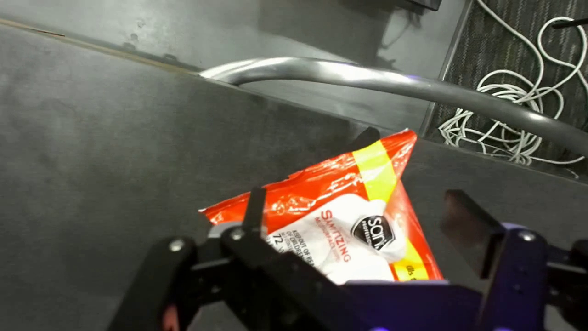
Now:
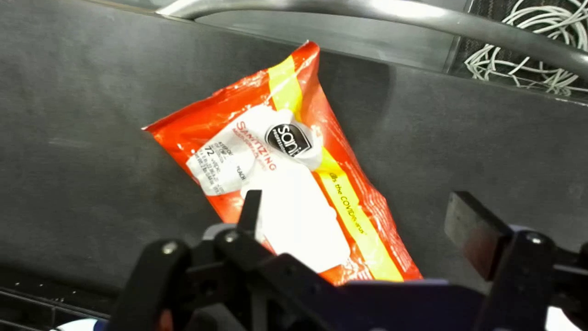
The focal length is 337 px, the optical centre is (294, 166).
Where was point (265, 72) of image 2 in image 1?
[350, 156]
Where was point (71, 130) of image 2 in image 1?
[95, 204]
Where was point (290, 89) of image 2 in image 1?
[385, 178]
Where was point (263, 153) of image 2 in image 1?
[340, 243]
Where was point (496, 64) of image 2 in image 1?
[466, 132]
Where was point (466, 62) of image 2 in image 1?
[440, 128]
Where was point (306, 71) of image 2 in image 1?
[401, 160]
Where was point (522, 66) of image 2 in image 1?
[488, 135]
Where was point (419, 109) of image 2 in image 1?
[486, 196]
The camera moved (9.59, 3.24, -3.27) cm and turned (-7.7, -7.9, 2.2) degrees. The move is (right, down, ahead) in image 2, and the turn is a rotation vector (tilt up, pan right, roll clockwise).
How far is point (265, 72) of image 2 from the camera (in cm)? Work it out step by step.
Match in image 1: (350, 156)
Lens distortion: small
Without the rotation = (350, 156) rotated by (7.7, 7.9, -2.2) degrees = (399, 106)
Parallax in x = 399 − 265 = 134 px
Pixels from centre = 399 − 294 = 105 px
Depth = (focal length × move right − pixels from centre × move ahead) ÷ parallax = (337 × 9.59 − 105 × (-3.27)) ÷ 134 = (3231.83 − (-343.35)) ÷ 134 = 3575.18 ÷ 134 = 26.7 cm
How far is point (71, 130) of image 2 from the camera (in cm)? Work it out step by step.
Match in image 1: (95, 204)
Lens distortion: small
Without the rotation = (95, 204) rotated by (7.7, 7.9, -2.2) degrees = (155, 164)
Parallax in x = 155 − 71 = 84 px
Pixels from centre = 155 − 294 = -139 px
Depth = (focal length × move right − pixels from centre × move ahead) ÷ parallax = (337 × 9.59 − (-139) × (-3.27)) ÷ 84 = (3231.83 − 454.53) ÷ 84 = 2777.3 ÷ 84 = 33.1 cm
